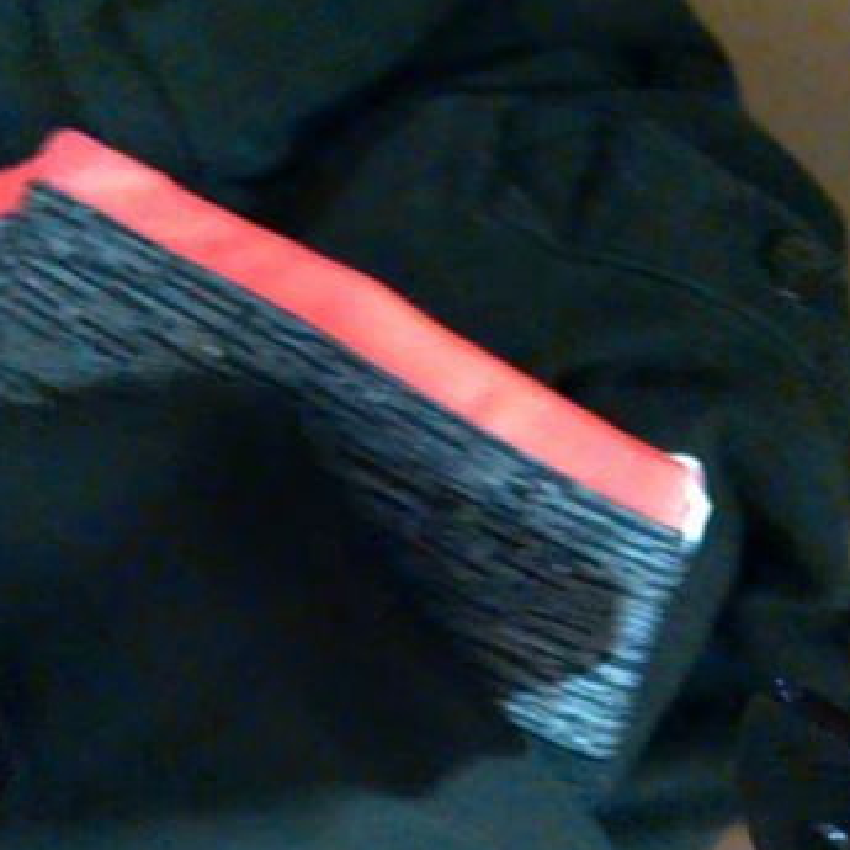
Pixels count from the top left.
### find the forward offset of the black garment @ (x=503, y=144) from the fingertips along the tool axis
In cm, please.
6.0 centimeters in the pointing direction.

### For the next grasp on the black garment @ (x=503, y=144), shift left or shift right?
The black garment @ (x=503, y=144)? right.

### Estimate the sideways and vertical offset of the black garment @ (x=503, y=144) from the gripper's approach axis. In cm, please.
It's 2.1 centimeters to the right and 6.1 centimeters up.

